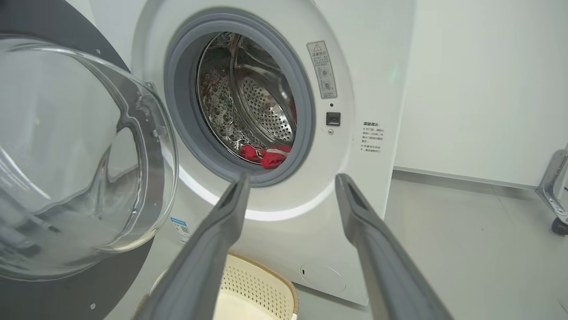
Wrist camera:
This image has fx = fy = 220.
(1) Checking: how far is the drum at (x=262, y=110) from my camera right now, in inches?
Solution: roughly 30.6 inches
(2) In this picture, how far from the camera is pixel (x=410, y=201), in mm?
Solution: roughly 846 millimetres
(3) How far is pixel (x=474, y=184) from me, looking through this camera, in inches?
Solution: roughly 35.9 inches
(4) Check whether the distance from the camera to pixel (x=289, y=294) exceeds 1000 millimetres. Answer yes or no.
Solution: no
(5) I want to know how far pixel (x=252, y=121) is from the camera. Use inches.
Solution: roughly 31.1 inches
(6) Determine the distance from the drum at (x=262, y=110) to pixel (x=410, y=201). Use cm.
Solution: roughly 66.4 centimetres
